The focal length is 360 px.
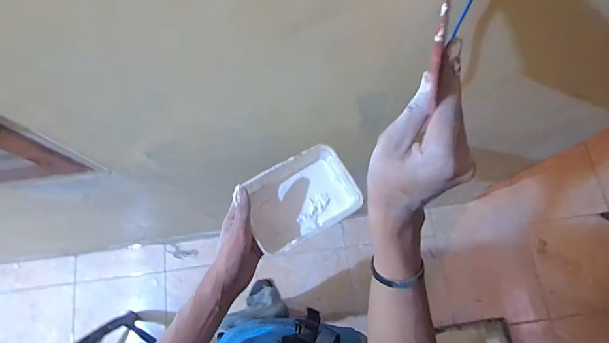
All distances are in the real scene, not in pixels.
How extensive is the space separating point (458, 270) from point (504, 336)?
295mm

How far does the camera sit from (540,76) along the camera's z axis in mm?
570

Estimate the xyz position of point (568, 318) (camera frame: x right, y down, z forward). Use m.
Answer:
(1.132, 0.628, 1.561)

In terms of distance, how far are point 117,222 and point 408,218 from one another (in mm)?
1839

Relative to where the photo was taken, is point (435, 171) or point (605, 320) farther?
point (605, 320)

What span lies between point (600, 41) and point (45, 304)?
2304 mm

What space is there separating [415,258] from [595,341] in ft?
5.80

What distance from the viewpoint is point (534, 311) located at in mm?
1572

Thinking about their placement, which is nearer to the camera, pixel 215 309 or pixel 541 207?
pixel 215 309

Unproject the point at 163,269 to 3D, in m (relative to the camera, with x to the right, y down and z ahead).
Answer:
(-0.691, 0.477, 1.779)

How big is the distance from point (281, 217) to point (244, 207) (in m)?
0.08

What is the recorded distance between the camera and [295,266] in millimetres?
1645

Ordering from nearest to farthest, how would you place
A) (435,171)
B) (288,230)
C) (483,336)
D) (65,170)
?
(435,171) → (288,230) → (65,170) → (483,336)

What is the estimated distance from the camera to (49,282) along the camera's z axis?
1.91 m

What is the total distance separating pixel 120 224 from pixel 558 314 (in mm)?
2062

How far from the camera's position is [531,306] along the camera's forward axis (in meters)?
1.57

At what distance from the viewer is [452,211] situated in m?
1.66

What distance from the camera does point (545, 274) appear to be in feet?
5.33

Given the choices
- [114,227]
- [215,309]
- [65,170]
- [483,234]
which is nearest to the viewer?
[215,309]

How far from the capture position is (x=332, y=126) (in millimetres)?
587

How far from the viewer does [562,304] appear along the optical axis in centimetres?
158.8

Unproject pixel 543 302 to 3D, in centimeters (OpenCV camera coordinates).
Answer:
(104.1, 57.1, 158.8)

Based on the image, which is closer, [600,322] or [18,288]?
[600,322]
